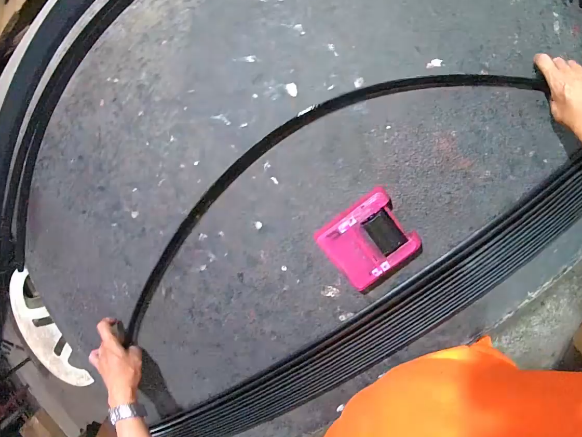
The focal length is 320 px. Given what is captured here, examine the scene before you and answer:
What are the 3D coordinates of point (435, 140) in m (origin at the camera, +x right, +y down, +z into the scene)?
(0.194, -0.109, 0.396)

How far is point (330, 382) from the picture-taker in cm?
45.6

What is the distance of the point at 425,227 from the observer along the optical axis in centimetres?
41.2

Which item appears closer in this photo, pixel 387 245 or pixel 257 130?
pixel 387 245

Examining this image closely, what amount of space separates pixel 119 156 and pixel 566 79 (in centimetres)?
69.2

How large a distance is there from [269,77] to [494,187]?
361 millimetres

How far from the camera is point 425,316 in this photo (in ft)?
1.359

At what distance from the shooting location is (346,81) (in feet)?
1.358

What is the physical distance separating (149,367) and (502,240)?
2.127ft

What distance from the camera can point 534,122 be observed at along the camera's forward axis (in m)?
0.353

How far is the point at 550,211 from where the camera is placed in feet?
1.169

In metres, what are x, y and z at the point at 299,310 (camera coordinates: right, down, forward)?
(0.009, 0.135, 0.459)

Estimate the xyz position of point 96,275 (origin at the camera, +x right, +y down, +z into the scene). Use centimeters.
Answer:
(-38.5, 10.5, 53.3)

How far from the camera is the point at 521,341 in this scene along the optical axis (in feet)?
3.987

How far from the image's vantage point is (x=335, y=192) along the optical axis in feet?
1.416

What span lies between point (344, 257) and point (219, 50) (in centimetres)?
36.9

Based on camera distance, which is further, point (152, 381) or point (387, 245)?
point (152, 381)

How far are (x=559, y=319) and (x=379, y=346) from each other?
145.4 centimetres

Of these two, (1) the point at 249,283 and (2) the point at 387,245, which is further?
(1) the point at 249,283

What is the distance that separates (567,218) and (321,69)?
43.8 centimetres

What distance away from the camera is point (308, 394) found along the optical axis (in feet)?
1.524
